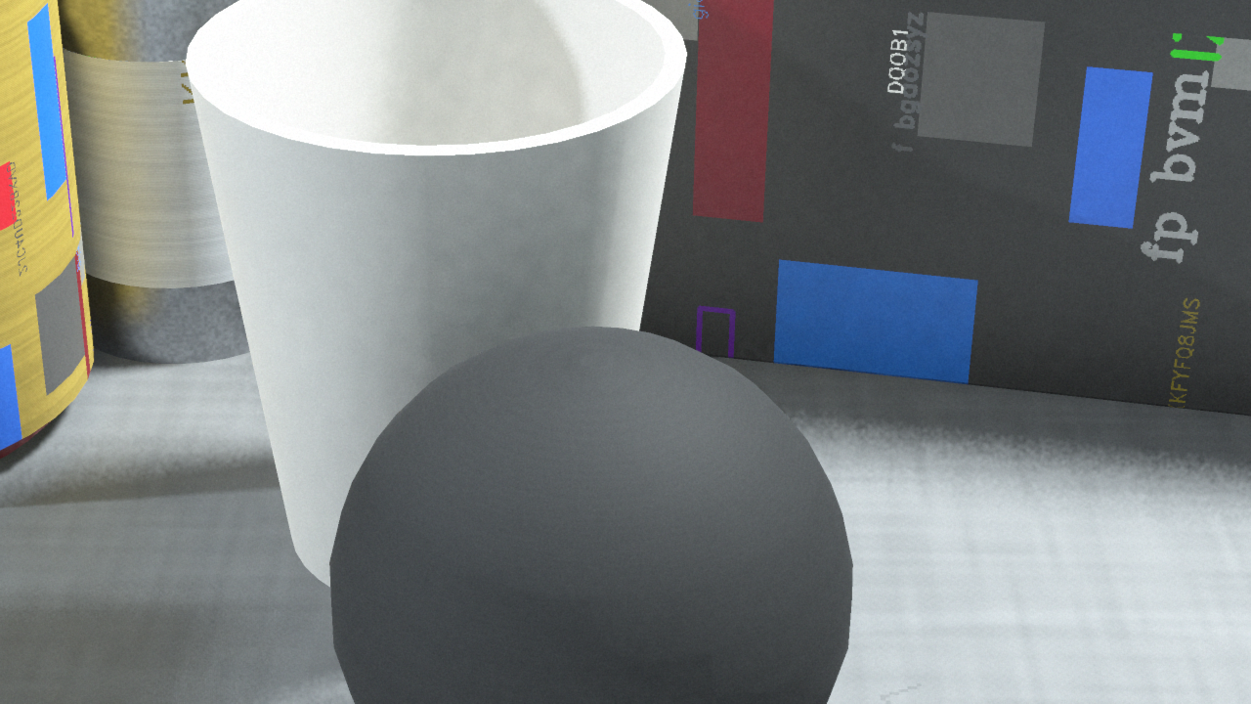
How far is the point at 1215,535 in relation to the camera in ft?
1.272

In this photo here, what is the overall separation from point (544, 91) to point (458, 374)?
8.6 cm

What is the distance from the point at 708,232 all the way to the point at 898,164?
0.116 ft

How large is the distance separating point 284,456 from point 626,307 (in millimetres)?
56

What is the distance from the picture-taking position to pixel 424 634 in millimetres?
287

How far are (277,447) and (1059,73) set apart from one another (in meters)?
0.139

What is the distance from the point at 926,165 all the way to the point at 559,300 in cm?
9.5

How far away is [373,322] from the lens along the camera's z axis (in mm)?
334

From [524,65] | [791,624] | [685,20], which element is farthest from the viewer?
[685,20]

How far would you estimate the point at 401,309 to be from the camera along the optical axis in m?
0.332

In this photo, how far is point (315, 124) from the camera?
0.376m

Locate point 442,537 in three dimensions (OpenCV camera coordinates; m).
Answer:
(-0.021, 0.022, 0.287)

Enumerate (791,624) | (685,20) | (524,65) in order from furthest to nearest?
1. (685,20)
2. (524,65)
3. (791,624)

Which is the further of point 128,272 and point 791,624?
point 128,272

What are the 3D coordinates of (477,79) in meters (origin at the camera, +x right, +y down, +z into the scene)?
(-0.023, -0.042, 0.382)

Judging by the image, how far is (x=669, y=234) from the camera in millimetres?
424

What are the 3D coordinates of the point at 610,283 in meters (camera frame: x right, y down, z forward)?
(-0.002, -0.010, 0.344)

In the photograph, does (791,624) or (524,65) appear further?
(524,65)

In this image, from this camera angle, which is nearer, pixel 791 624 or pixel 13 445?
pixel 791 624

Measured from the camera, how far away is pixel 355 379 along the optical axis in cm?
34.2

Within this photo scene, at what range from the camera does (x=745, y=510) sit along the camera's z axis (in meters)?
0.289

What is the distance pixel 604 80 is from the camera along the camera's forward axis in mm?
371

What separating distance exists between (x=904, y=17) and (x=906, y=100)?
0.014 m
